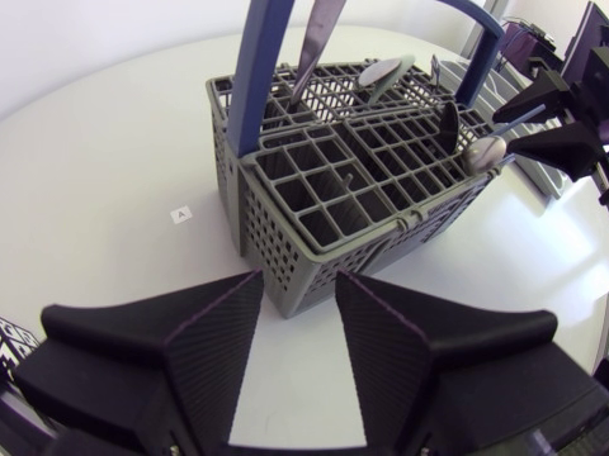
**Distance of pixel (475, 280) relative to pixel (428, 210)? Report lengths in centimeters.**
approx 18.1cm

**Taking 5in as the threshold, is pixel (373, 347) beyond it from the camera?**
no

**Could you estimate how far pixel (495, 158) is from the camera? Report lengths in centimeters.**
That's 16.0cm.

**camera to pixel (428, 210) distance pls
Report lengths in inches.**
The depth is 5.7in.

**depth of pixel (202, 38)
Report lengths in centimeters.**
It's about 46.0cm away.

